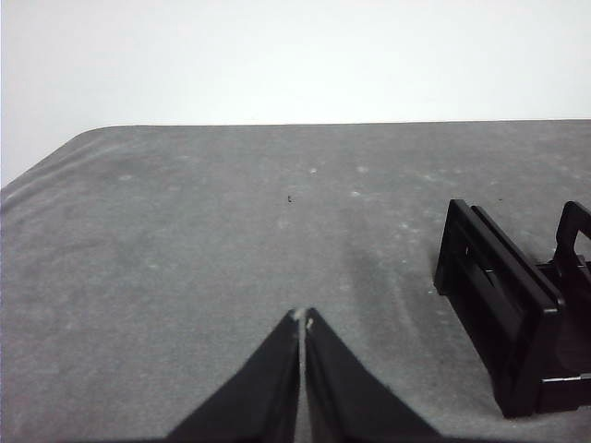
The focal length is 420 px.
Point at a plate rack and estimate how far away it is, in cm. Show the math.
Pixel: (504, 313)
Endpoints: (512, 241), (512, 418)
Size in the image = 418 - 241 = 177 px
True size: about 10.0 cm
Distance from the camera = focal length * true size / size in the image = 420 * 10.0 / 177 = 23.7 cm
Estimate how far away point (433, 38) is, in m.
0.662
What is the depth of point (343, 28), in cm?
65.2
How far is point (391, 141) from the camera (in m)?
0.639
